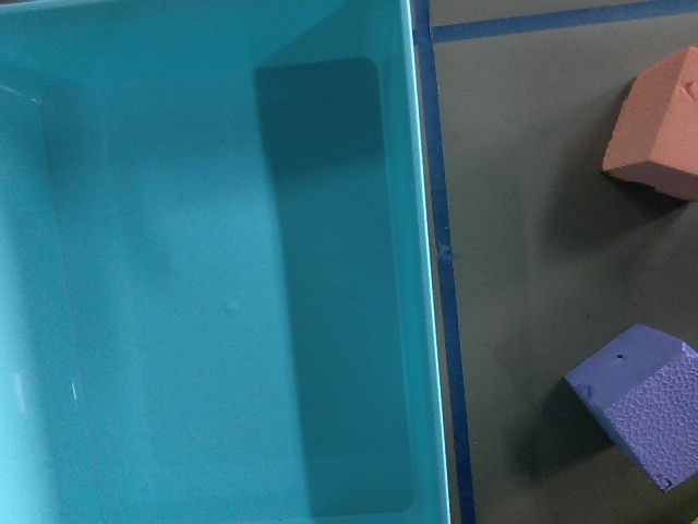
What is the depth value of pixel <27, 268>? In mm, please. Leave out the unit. 312
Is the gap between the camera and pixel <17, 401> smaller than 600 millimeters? Yes
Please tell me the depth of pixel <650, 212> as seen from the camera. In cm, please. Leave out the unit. 32.1
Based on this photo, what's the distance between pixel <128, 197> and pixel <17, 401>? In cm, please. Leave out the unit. 13.9
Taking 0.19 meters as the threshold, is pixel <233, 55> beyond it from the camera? Yes
